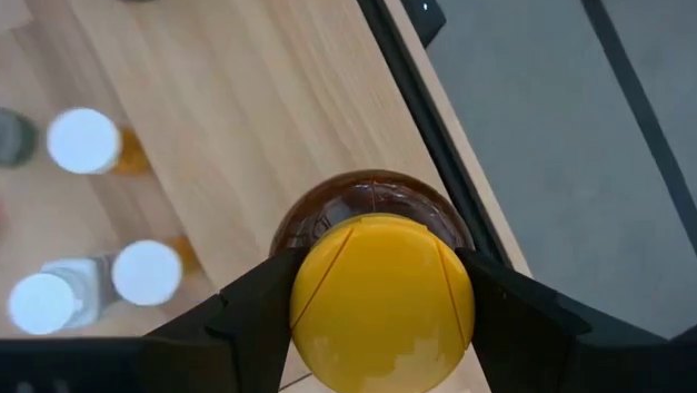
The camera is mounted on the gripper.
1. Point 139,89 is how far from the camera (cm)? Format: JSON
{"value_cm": 26.8}
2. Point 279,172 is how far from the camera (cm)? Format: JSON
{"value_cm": 27.7}
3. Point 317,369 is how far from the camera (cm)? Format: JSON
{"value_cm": 8.8}
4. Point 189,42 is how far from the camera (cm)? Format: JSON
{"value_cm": 27.1}
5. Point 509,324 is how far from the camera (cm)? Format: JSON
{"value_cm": 7.6}
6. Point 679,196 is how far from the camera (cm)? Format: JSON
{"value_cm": 122.6}
